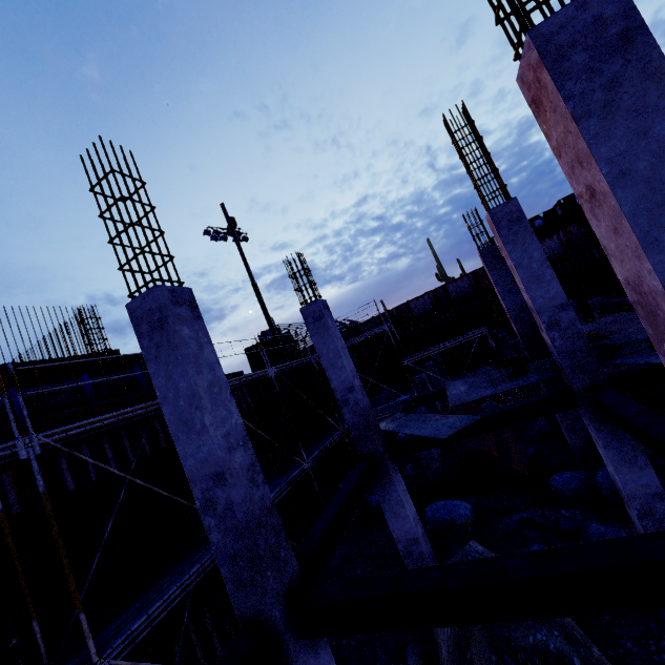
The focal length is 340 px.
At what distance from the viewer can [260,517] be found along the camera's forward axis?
4134 millimetres

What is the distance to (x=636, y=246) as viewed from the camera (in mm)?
2515

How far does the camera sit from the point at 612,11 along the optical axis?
2.44 meters

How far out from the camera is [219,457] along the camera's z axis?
397 cm

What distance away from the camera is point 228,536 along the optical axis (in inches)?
157

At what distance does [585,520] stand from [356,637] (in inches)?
264

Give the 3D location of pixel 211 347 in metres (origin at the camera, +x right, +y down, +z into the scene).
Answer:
(-1.67, 0.21, 4.61)

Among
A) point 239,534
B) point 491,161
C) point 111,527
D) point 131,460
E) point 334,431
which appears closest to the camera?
point 239,534

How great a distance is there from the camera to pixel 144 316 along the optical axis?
4279 mm

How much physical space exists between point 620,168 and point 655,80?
1.97 feet

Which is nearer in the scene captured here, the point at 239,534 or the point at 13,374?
the point at 239,534

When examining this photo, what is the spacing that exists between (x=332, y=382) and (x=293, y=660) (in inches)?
220

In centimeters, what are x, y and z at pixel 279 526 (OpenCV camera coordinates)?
(-69, 253, 436)

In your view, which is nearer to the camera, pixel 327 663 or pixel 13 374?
pixel 327 663

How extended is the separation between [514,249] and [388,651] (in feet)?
28.7

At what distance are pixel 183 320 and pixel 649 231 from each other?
467 cm

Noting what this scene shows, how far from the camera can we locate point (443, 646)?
5.70 meters

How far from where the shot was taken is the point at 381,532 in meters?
11.5

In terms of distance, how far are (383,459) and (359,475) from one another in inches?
55.2

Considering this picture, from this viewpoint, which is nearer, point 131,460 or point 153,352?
point 153,352

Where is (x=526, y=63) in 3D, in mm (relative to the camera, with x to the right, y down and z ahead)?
(1634, -2266, 2849)

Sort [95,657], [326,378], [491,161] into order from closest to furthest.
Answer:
[95,657] → [491,161] → [326,378]

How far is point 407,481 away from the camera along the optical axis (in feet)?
45.0
